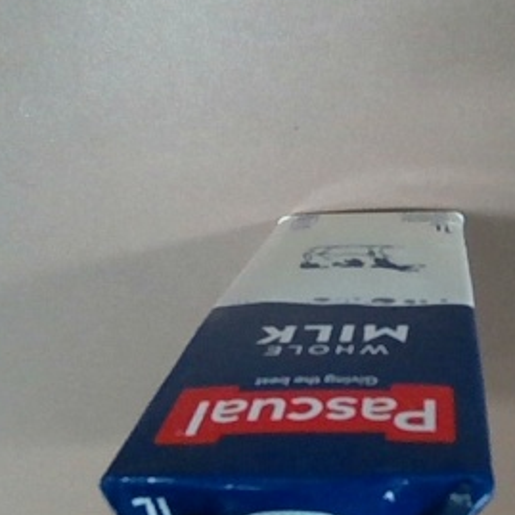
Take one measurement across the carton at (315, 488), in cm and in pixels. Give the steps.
True size ~ 6.7 cm
Edges: (102, 488), (492, 488)
Size in pixels = 492 - 102 = 390 px
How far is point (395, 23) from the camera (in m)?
0.276
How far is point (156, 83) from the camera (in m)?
0.290
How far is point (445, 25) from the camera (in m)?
0.275
